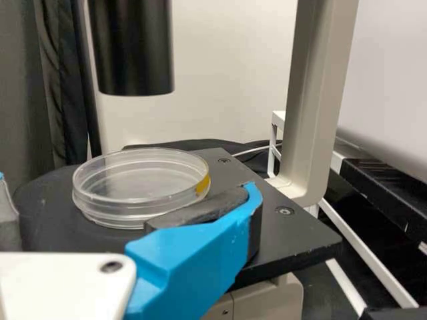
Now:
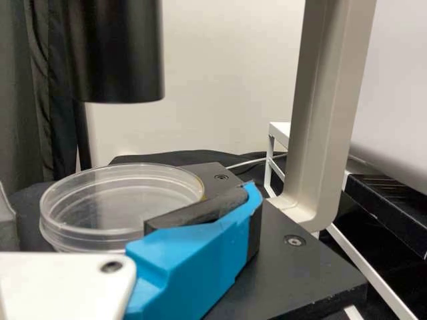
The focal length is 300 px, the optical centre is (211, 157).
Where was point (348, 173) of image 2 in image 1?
[343, 157]
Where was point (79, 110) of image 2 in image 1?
[89, 101]
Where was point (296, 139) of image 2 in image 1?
[290, 127]
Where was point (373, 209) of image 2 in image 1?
[363, 189]
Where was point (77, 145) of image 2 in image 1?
[88, 135]
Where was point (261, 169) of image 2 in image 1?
[265, 157]
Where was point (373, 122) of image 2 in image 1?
[366, 109]
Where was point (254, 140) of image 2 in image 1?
[258, 129]
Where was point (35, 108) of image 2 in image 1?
[47, 99]
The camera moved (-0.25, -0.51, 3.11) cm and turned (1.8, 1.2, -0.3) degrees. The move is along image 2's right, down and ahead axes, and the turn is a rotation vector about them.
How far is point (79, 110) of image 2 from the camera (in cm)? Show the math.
In image 1: (89, 101)
Lens distortion: small
Without the rotation = (89, 101) rotated by (-1.8, -1.2, 0.3) degrees = (83, 110)
Disparity in x = 83 − 79 = 4 px, too small to triangulate
Depth ≈ 85.2 cm
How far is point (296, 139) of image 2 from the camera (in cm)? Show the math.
In image 1: (290, 127)
Lens distortion: small
Without the rotation = (290, 127) rotated by (-1.8, -1.2, 0.3) degrees = (283, 137)
Disparity in x = 283 − 296 = -13 px
Pixels from centre = 283 − 211 = 72 px
Depth = (focal length × move right − pixels from centre × move ahead) ÷ disparity = (300 × (-0.25) − 72 × 3.11) ÷ (-13) = (-75 − 223.92) ÷ (-13) = -298.92 ÷ (-13) = 23.0 cm
